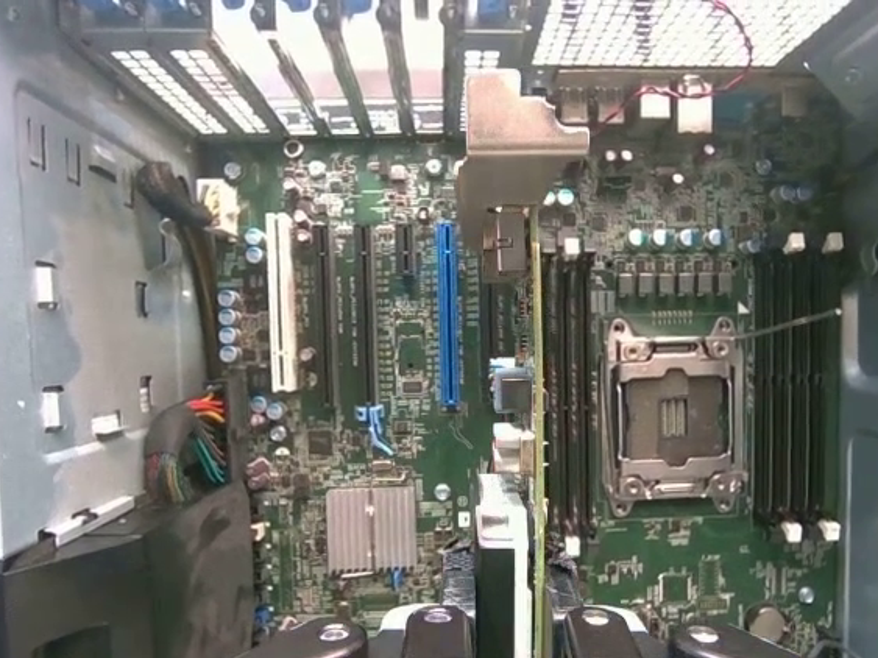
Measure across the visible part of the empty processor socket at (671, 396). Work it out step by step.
Real size ~ 8.4 cm
Opposite edges: (670, 338), (673, 498)
Size in the image = sqrt((673 - 670)**2 + (498 - 338)**2) = 160 px
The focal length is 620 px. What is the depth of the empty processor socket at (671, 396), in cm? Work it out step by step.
Depth = focal length * real size / size in the image = 620 * 8.4 / 160 = 32.5 cm
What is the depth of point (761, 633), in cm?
32.6
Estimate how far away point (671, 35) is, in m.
0.25
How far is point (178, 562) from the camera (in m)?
0.22
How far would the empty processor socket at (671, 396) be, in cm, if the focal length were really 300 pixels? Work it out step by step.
Depth = focal length * real size / size in the image = 300 * 8.4 / 160 = 15.8 cm
